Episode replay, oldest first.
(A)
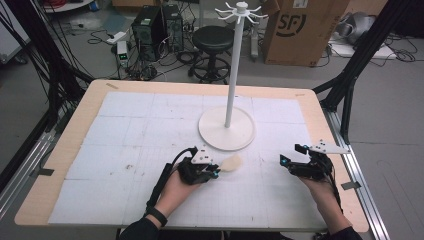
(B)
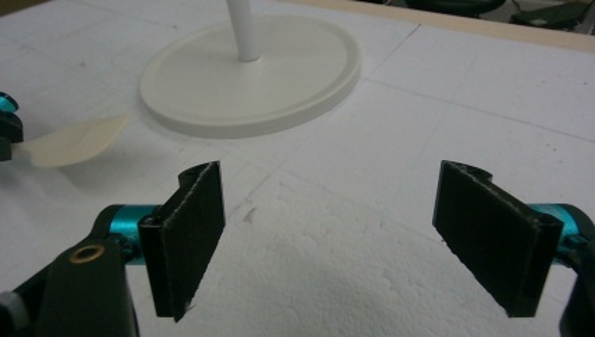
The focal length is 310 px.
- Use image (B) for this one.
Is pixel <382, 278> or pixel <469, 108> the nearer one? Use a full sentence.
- Of pixel <382, 278> and pixel <469, 108>, the one in front from the camera's view is pixel <382, 278>.
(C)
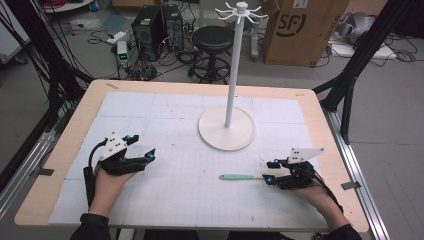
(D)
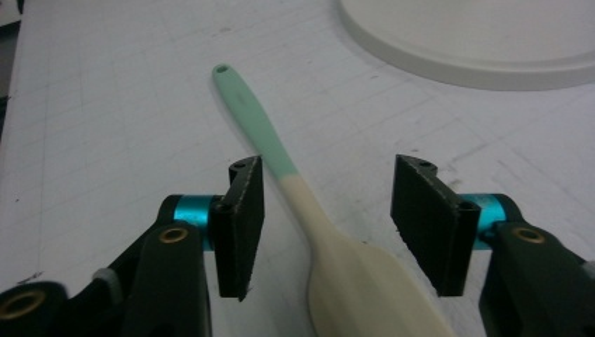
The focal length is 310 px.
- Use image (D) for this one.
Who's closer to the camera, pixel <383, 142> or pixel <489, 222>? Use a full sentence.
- Weighing pixel <383, 142> against pixel <489, 222> for camera distance, the nearer is pixel <489, 222>.
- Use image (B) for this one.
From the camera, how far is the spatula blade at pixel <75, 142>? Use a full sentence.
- In camera coordinates, the spatula blade at pixel <75, 142> has a depth of 19.1 centimetres.
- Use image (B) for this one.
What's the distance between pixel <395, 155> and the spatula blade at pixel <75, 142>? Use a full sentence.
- A string stretched from pixel <395, 155> to the spatula blade at pixel <75, 142> would measure 20.4 centimetres.
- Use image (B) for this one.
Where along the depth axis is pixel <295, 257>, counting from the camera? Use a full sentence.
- Pixel <295, 257> is at a depth of 15.5 centimetres.
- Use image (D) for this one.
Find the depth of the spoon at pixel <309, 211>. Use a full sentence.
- The camera sees the spoon at pixel <309, 211> at a depth of 13.6 centimetres.
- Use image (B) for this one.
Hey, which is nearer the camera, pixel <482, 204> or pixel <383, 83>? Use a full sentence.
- Of pixel <482, 204> and pixel <383, 83>, the lower depth value goes to pixel <482, 204>.
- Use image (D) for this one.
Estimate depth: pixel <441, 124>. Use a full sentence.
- Along the camera's viewing axis, pixel <441, 124> is 15.8 centimetres out.
